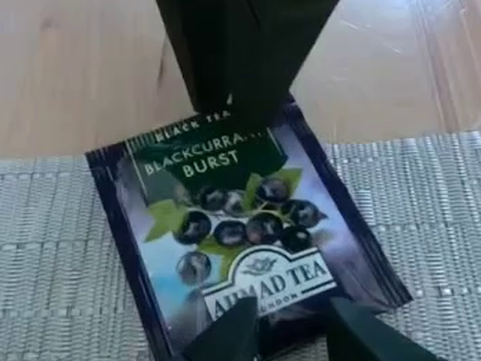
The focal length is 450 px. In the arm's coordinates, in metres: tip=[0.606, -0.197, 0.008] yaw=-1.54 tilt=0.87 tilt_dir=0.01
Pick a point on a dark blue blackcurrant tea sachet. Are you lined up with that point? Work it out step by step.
Dark blue blackcurrant tea sachet: pixel (238, 224)
Spot straight below the gripper: (283, 320)
Gap right in the image ~ -0.011 m
Gap up in the image ~ 0.026 m
Image right, in the arm's axes = (cos(yaw), sin(yaw)) = (cos(-1.54), sin(-1.54)) = (0.031, -1.000)
Image up, in the arm's axes = (-sin(yaw), cos(yaw)) = (1.000, 0.031)
Move = gap right * image right + gap up * image up = -0.011 * (0.031, -1.000) + 0.026 * (1.000, 0.031) = (0.026, 0.012) m
New position = tip + move = (0.606, -0.197) + (0.026, 0.012) = (0.632, -0.185) m
Distance to move = sqrt(0.026**2 + 0.012**2) = 0.029 m
Lined up (within 0.02 m)? 0.029 >= 0.02, so no
